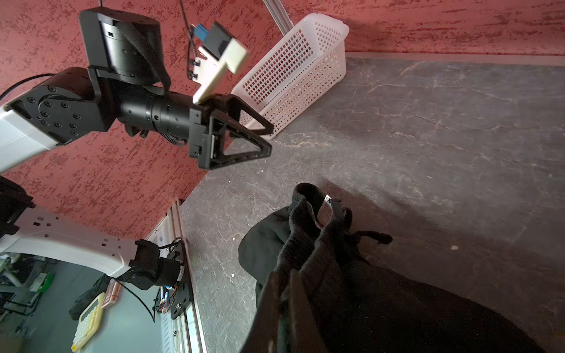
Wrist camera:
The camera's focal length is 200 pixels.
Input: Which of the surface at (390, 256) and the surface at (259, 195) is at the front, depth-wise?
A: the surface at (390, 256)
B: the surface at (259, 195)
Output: A
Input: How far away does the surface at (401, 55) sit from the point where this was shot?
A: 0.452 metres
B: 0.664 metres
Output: A
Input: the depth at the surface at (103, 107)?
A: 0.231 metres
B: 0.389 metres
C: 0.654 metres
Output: A
